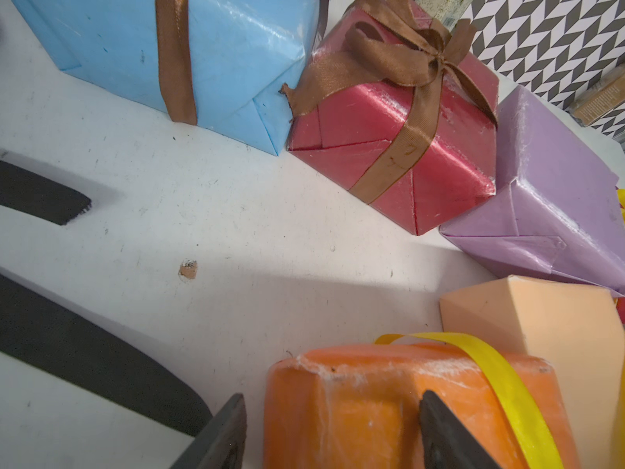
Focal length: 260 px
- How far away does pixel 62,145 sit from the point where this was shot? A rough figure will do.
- 0.15 meters.
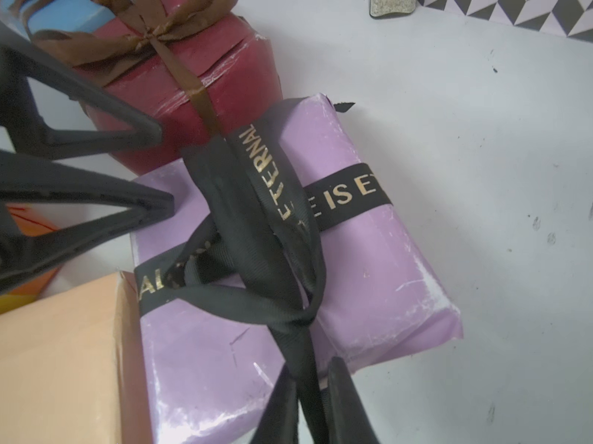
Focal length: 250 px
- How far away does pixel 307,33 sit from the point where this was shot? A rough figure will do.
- 0.33 meters.
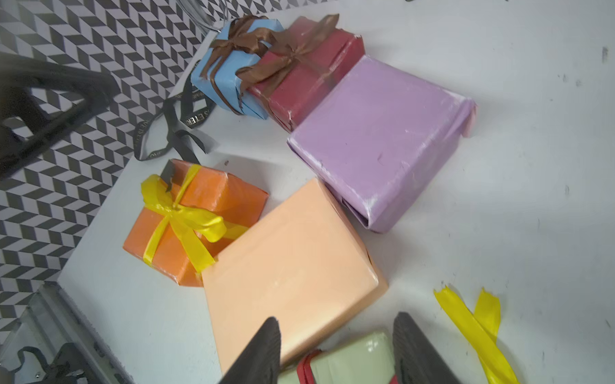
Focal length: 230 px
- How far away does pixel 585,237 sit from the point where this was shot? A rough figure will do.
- 0.19 meters.
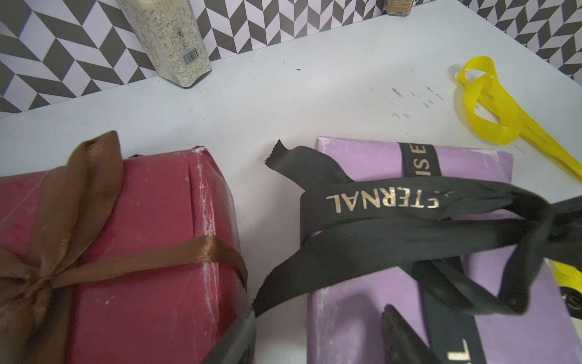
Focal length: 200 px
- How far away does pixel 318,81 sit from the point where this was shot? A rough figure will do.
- 0.30 meters.
